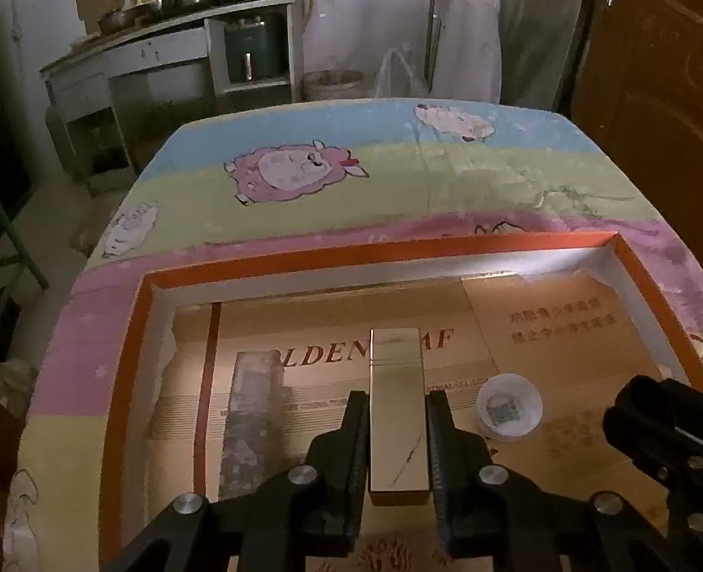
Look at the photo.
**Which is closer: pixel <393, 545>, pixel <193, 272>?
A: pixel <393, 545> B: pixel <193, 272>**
A

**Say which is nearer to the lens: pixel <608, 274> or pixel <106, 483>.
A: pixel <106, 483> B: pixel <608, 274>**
A

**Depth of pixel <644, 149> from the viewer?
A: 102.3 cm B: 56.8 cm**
B

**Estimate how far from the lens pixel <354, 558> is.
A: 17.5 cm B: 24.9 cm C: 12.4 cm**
C

